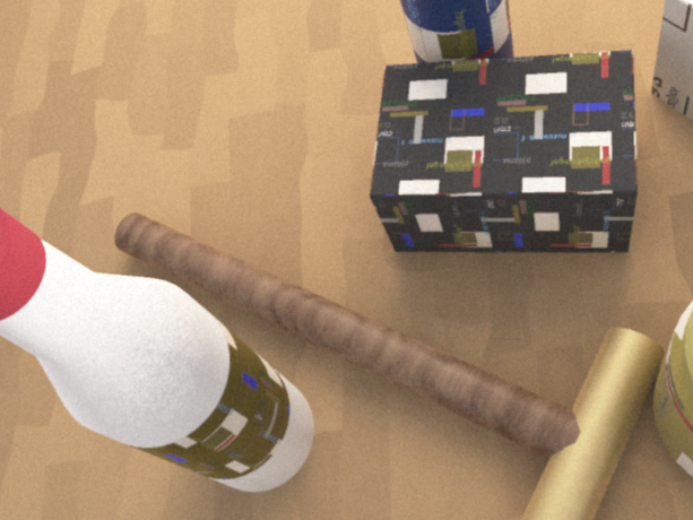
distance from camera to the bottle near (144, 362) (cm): 26.4
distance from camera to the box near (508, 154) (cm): 37.0
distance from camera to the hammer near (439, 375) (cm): 37.6
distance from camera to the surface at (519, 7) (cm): 48.3
